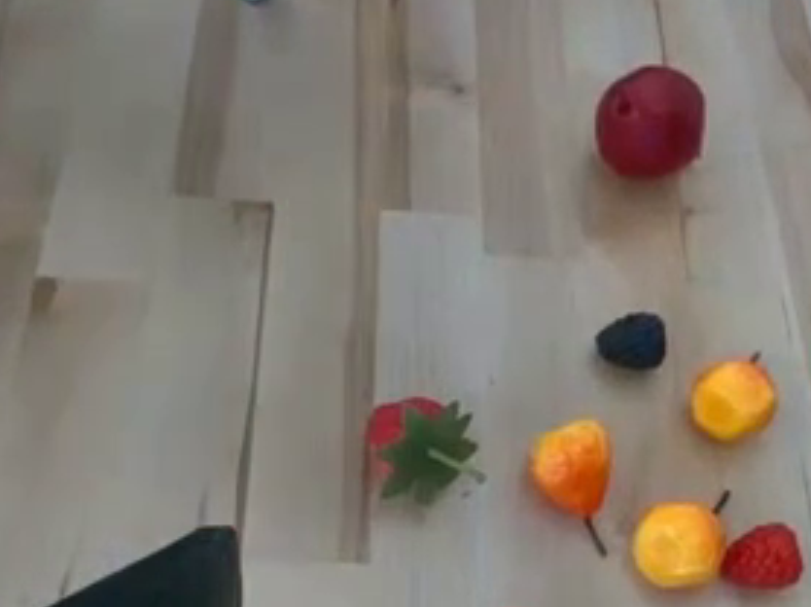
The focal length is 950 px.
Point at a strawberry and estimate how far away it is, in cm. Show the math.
Pixel: (759, 567)
Endpoints: (724, 555), (800, 555)
Span in the image = 800 - 724 = 76 px
Physical span: about 2.5 cm
Distance = focal length * physical span / span in the image = 950 * 2.5 / 76 = 31.2 cm
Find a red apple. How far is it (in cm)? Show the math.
Pixel: (649, 115)
Endpoints: (650, 65), (650, 176)
Span in the image = 176 - 65 = 111 px
Physical span: about 4.5 cm
Distance = focal length * physical span / span in the image = 950 * 4.5 / 111 = 38.5 cm
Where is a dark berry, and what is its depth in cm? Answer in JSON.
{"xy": [631, 342], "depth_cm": 36.2}
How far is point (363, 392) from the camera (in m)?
0.355
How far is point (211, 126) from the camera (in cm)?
40.6
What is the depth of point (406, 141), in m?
0.417
